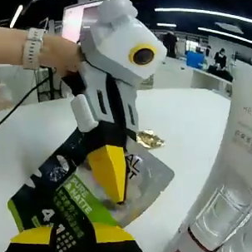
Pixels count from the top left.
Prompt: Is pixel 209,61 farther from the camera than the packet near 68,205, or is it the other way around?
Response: pixel 209,61

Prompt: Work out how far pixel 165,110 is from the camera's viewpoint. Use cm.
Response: approx. 54.8 cm

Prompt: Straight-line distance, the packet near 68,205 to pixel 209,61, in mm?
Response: approx. 2958 mm

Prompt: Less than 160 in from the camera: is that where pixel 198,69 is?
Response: yes

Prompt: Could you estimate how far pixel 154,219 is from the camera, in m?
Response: approx. 0.194 m

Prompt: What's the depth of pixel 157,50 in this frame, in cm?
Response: approx. 16.7 cm

